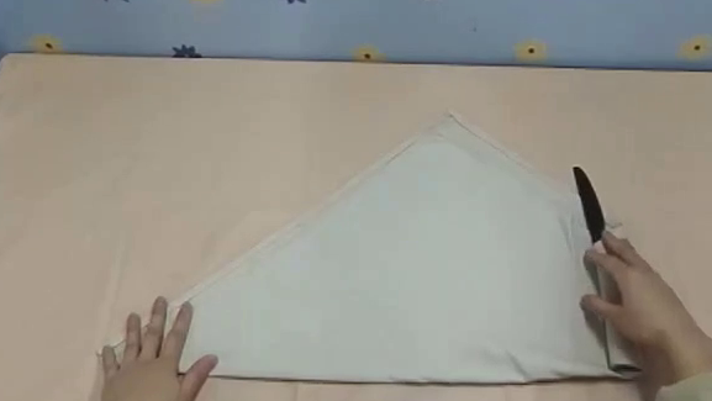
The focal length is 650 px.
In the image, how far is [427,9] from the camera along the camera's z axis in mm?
801

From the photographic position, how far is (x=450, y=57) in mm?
857

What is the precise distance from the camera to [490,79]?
0.846 m

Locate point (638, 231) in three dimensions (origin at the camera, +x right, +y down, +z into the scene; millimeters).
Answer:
(313, 34, 708)

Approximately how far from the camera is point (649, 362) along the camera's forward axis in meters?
0.589

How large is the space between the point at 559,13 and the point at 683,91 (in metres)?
0.196

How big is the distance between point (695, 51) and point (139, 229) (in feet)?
2.371

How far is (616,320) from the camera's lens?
1.940ft

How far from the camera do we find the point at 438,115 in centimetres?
80.1

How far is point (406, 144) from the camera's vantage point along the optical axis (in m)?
0.775

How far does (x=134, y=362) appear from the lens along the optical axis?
0.602m

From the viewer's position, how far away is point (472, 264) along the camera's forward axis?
665 mm

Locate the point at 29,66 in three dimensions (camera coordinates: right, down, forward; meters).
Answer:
(-0.424, -0.175, 0.863)

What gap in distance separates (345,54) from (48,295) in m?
0.455

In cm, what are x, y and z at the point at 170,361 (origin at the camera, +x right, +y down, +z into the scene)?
(-17.2, 15.0, 60.8)
